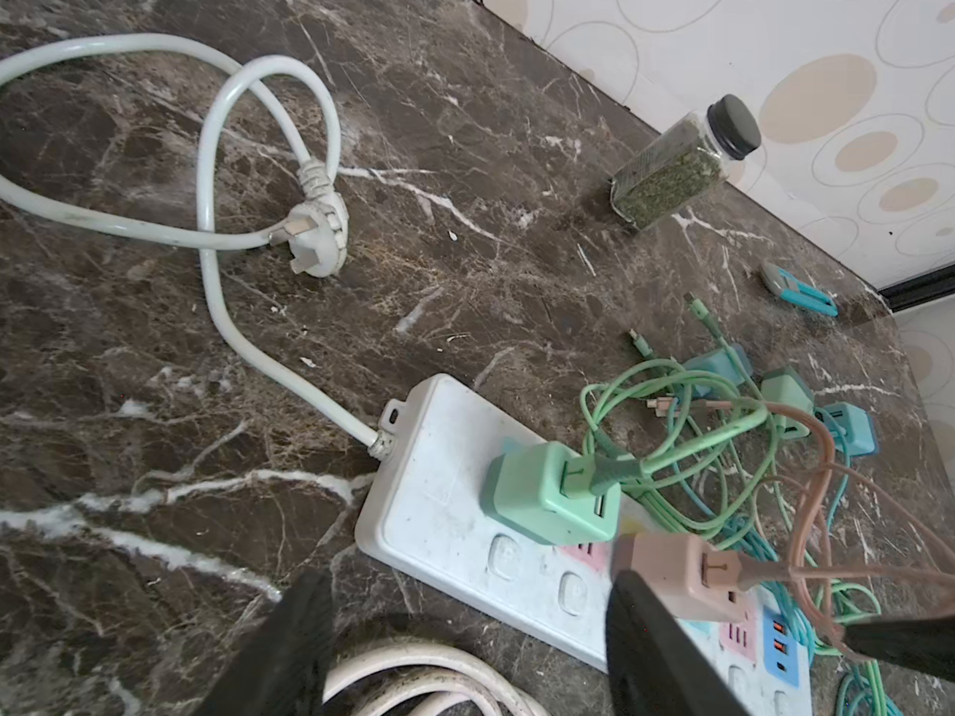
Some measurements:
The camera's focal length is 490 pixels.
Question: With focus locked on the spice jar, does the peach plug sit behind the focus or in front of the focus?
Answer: In front of the focus.

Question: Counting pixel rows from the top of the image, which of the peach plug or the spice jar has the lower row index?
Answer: The spice jar.

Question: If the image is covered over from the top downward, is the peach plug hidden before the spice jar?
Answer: No.

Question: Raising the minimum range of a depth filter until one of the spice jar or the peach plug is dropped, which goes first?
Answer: The peach plug.

